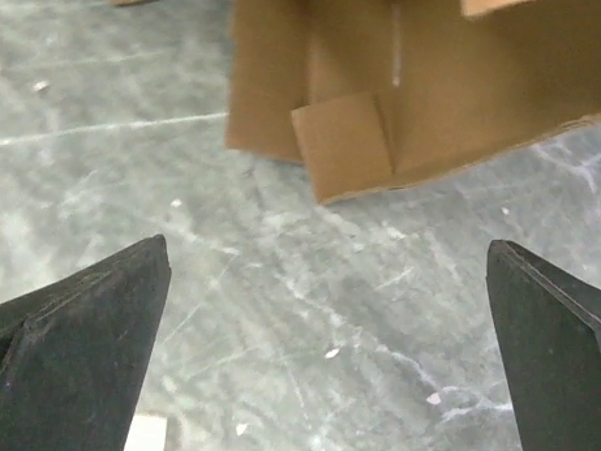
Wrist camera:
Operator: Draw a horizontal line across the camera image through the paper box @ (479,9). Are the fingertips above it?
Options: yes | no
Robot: no
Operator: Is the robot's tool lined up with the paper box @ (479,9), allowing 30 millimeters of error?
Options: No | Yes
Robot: No
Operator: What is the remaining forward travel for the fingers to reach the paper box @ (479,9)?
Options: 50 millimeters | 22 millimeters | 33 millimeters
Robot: 33 millimeters
